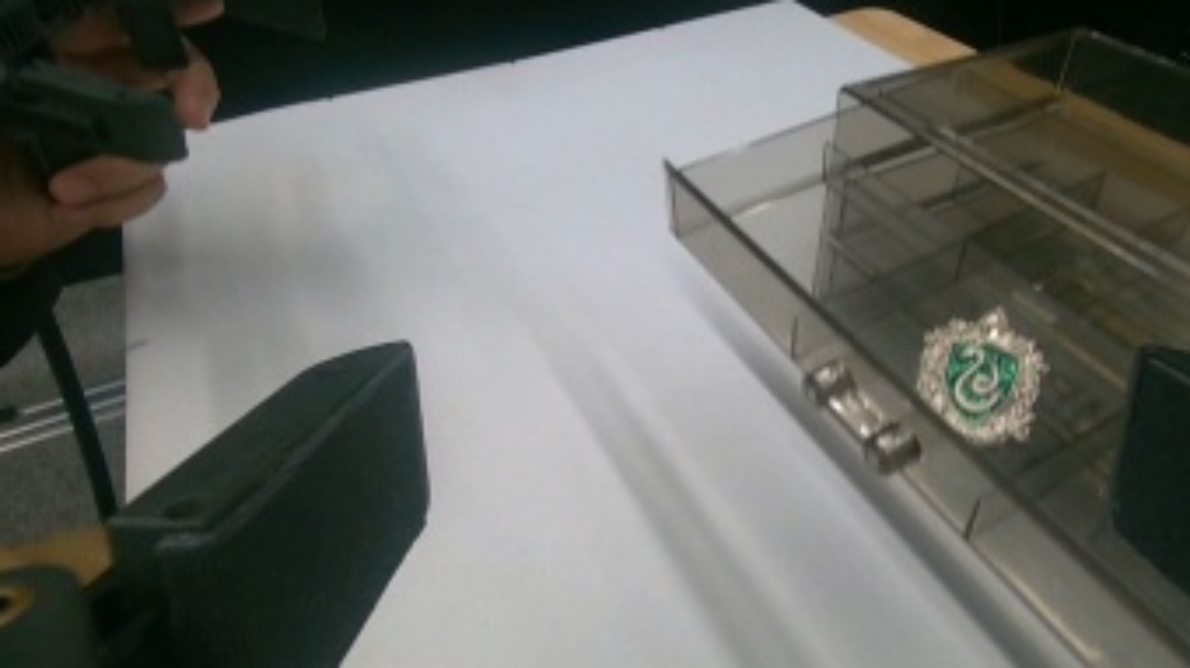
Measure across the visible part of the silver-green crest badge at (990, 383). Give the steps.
Physical size ≈ 3.7 cm
Edge pixels: (937, 330), (1031, 424)
Size in the image = √((1031 − 937)² + (424 − 330)²) = 133 px
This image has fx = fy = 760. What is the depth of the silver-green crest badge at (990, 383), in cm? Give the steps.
Depth = focal length × physical size / size in the image = 760 × 3.7 / 133 = 21.1 cm
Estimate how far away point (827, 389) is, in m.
0.199
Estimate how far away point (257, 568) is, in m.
0.060
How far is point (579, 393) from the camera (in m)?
0.311
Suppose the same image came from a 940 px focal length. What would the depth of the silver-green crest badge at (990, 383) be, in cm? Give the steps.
Depth = focal length × physical size / size in the image = 940 × 3.7 / 133 = 26.2 cm
